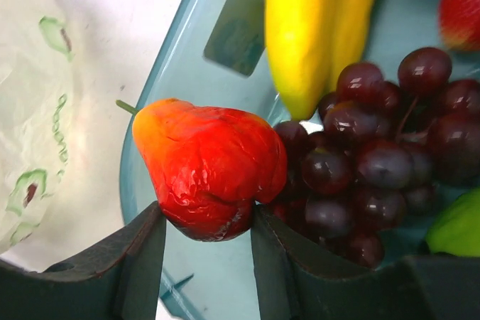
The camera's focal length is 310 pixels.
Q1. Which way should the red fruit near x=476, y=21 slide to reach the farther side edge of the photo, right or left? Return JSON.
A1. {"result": "left"}

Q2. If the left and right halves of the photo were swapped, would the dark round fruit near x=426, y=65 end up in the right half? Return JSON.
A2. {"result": "no"}

